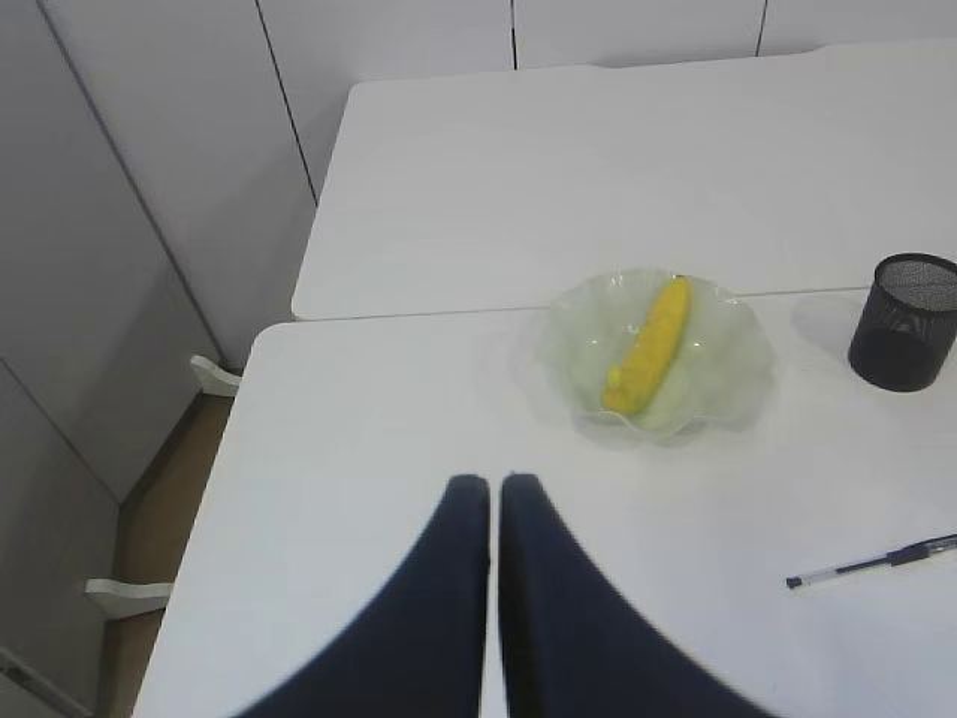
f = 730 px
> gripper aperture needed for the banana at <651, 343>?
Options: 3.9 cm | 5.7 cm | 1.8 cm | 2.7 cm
3.9 cm
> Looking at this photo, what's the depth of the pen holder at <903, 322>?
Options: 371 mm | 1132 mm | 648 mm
648 mm
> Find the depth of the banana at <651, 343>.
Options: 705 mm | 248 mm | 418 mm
705 mm
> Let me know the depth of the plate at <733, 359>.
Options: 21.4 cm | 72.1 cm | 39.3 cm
72.1 cm
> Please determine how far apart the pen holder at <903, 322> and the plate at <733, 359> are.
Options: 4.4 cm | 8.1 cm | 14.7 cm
14.7 cm
